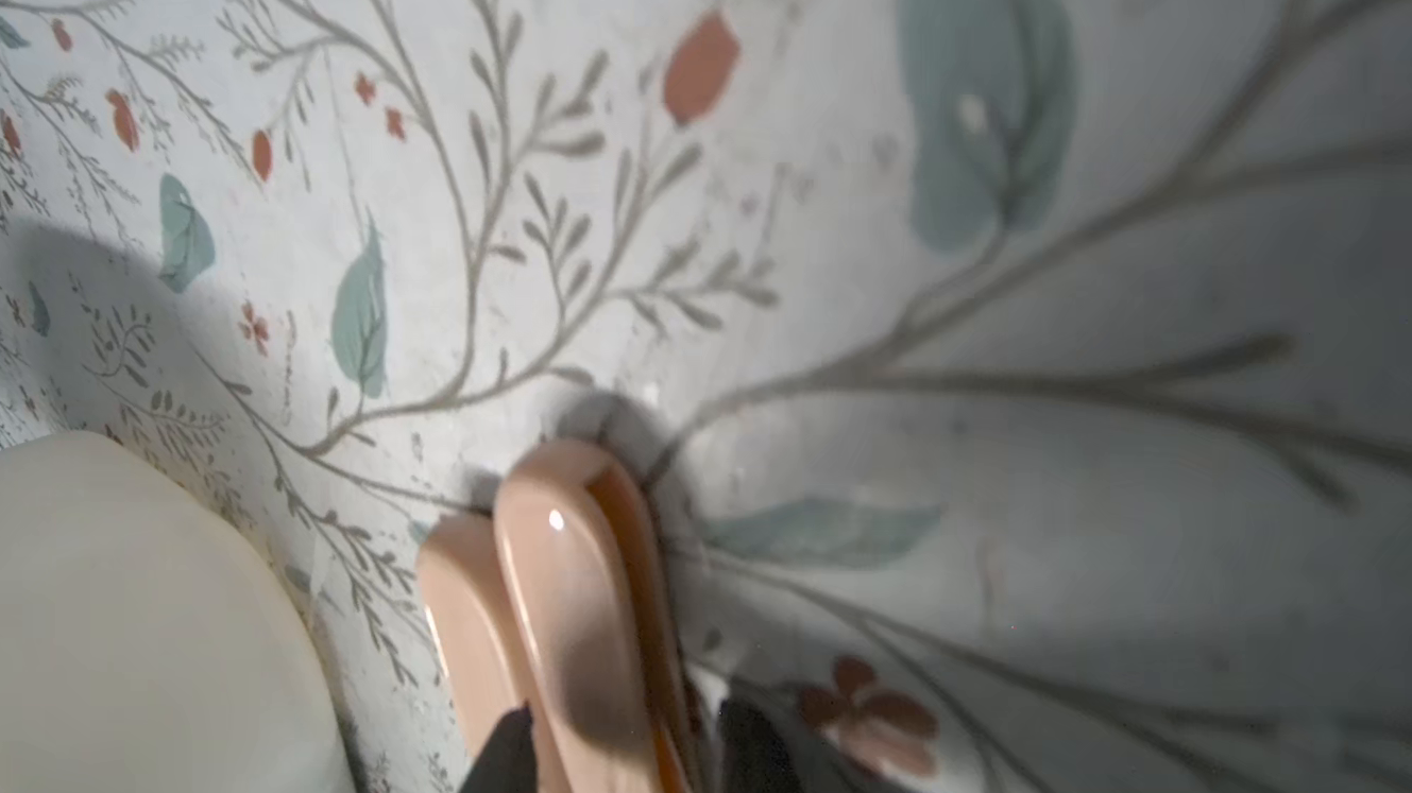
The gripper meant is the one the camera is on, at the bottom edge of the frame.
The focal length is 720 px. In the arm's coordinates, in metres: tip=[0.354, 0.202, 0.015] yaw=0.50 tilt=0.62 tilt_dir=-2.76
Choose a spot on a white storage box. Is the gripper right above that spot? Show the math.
White storage box: pixel (89, 659)
Spot straight below the gripper: (641, 753)
Offset right in the picture ≈ -0.113 m
Offset up in the picture ≈ -0.026 m (as if seen from straight overhead; perspective puts the point's pixel above the landing spot)
Picture right, in the arm's axes = (cos(yaw), sin(yaw)) = (cos(0.50), sin(0.50)) = (0.878, 0.479)
Picture up, in the arm's axes = (-sin(yaw), cos(yaw)) = (-0.479, 0.878)
Move = offset right × picture right + offset up × picture up = -0.113 × (0.878, 0.479) + (-0.026) × (-0.479, 0.878) = (-0.087, -0.077) m
Target = tip + move = (0.354, 0.202) + (-0.087, -0.077) = (0.267, 0.125) m
Distance to move = √((-0.087)² + (-0.077)²) = 0.116 m
Lined up (within 0.02 m)? 0.116 ≥ 0.02, so no
